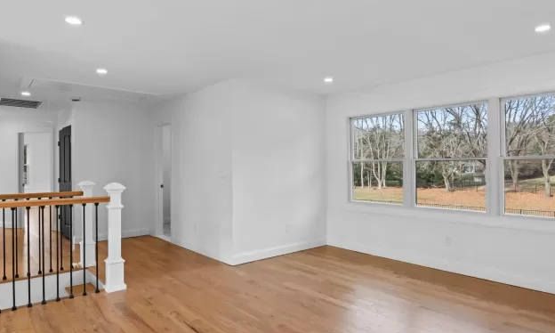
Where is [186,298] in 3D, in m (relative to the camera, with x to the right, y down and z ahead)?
(-0.89, 1.29, 3.67)

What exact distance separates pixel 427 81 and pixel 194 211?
150 inches

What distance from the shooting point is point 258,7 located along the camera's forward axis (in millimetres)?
2657

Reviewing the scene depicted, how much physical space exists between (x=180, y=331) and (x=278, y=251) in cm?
252

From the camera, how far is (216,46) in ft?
11.6

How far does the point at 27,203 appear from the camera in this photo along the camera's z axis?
3.54 meters

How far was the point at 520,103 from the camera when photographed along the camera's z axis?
399 cm

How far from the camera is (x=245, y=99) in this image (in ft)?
16.4

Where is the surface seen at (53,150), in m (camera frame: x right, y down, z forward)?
(-4.64, -0.35, 7.97)

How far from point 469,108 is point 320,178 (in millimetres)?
2434

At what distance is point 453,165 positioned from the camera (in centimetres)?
457

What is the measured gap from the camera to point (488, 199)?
4.16 metres

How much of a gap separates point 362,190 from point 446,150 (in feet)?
4.75

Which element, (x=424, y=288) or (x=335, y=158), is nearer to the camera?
(x=424, y=288)

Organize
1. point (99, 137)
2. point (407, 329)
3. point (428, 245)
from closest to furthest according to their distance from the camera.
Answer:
point (407, 329)
point (428, 245)
point (99, 137)

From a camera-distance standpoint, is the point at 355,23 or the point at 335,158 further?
the point at 335,158

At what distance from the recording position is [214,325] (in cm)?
304

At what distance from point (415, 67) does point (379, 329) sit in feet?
9.61

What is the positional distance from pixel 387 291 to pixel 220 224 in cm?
240

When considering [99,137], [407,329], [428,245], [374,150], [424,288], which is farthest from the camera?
[99,137]

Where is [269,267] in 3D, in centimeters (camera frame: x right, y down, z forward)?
(-9, 129, 473)

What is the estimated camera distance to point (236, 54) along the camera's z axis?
12.4ft
